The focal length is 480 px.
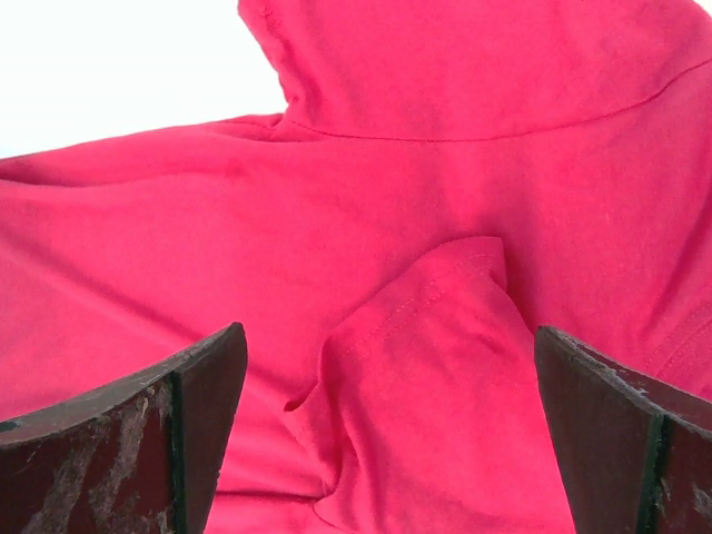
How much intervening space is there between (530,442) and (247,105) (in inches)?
9.19

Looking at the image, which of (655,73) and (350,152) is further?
(350,152)

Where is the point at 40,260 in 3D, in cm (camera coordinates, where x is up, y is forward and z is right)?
(0.4, 32.5, -20.1)

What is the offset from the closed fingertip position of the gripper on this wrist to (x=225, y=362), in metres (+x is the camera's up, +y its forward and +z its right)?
(-0.004, -0.016, -0.045)

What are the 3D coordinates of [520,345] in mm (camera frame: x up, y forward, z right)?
(-38, 228, 80)

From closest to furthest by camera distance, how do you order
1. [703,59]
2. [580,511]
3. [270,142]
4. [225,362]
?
[580,511] < [225,362] < [703,59] < [270,142]

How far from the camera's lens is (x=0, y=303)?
0.338 metres

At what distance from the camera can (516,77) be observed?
226 mm

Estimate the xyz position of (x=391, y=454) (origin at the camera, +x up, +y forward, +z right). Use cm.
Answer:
(-9.9, 25.2, 1.9)

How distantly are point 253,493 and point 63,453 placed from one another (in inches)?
9.27

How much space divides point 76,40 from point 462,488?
34.7 cm

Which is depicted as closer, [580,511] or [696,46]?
[580,511]

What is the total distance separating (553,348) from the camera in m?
0.128

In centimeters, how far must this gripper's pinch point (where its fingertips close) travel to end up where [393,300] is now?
10.1

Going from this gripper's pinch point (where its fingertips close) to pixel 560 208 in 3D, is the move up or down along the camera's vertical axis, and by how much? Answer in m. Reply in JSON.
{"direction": "up", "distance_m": 0.049}

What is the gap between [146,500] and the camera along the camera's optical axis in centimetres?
9.3

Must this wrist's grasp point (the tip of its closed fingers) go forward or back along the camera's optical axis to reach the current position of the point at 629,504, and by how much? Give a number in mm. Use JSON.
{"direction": "back", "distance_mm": 64}

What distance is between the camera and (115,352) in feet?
1.012

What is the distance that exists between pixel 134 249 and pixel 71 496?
25.0 cm

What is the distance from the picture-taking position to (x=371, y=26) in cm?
24.9

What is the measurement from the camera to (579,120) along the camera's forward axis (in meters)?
0.216

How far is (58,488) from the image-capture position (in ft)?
0.229

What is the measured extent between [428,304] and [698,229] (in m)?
0.128

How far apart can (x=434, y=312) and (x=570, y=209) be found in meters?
0.082

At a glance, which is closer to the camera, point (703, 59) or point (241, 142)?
point (703, 59)

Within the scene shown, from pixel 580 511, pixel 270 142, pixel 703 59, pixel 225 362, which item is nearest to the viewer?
pixel 580 511

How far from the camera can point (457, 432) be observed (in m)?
0.240
